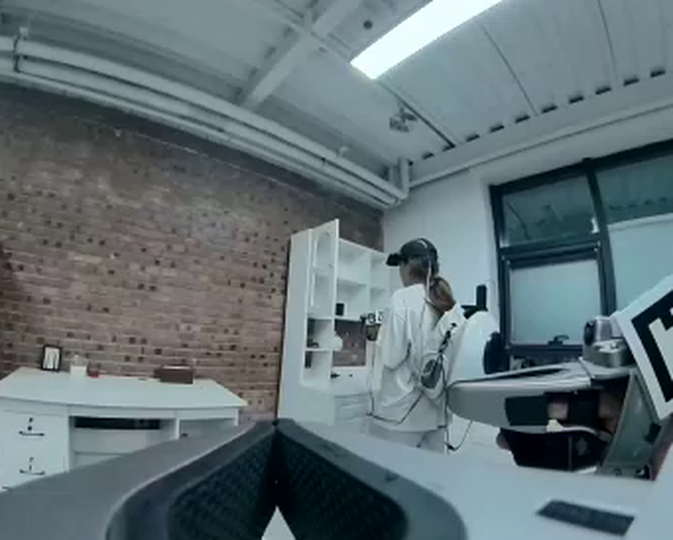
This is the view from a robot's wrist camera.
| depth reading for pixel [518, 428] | 0.16 m |
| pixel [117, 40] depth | 1.30 m |
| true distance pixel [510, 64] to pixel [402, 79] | 0.75 m |
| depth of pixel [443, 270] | 2.73 m |
